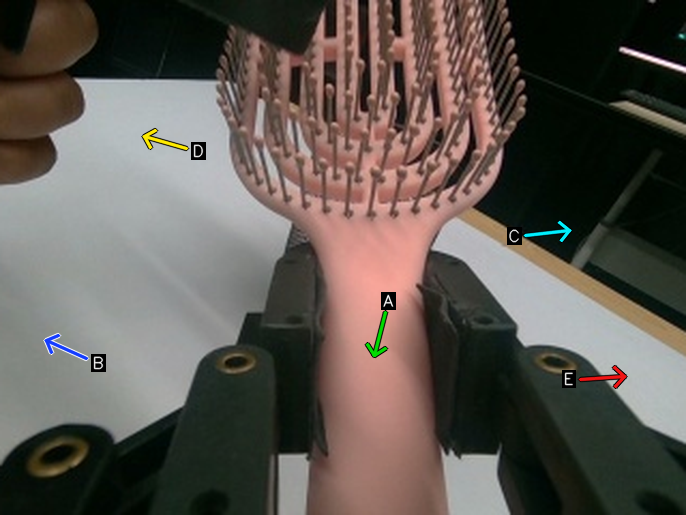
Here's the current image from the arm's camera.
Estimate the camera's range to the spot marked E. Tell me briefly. It's about 12.5 inches away.
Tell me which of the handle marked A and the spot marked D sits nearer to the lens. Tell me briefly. The handle marked A is in front.
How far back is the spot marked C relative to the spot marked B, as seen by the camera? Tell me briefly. The spot marked C sits 55.9 inches further back.
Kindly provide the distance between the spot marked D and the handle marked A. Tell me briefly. Looks like 14.8 inches.
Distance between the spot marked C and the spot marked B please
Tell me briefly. 66.5 inches or so.
